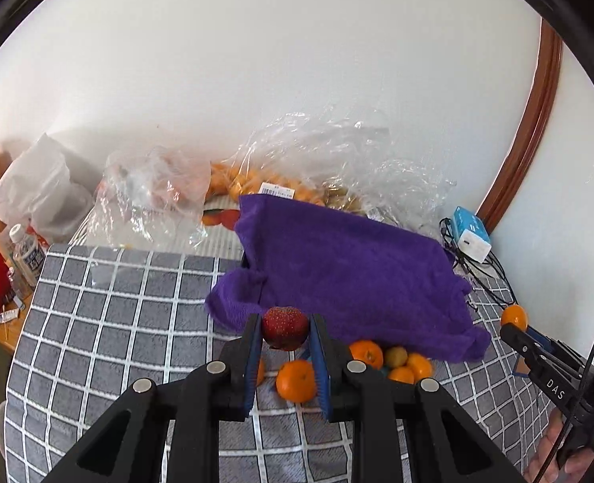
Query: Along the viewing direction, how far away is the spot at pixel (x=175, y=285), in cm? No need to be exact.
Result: 25 cm.
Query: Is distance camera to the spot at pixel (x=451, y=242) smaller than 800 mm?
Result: Yes.
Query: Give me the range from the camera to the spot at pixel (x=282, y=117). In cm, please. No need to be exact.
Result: 37 cm.
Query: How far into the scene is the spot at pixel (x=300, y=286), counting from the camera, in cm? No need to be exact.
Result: 29 cm.
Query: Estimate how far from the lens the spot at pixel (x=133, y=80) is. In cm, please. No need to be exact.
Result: 31 cm.
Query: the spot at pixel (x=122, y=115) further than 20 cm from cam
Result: Yes.
